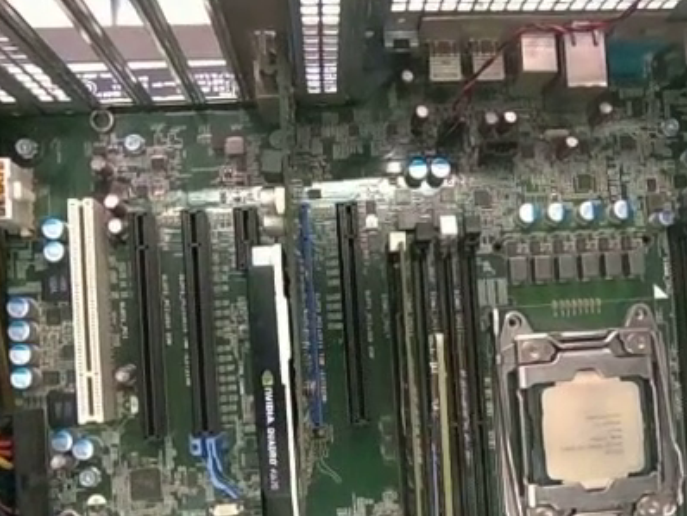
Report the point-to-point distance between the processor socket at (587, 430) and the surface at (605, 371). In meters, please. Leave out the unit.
0.026

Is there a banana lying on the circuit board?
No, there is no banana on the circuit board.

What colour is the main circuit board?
The main circuit board is green.

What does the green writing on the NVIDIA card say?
The lettering is white, reading NVIDIA Quadro.

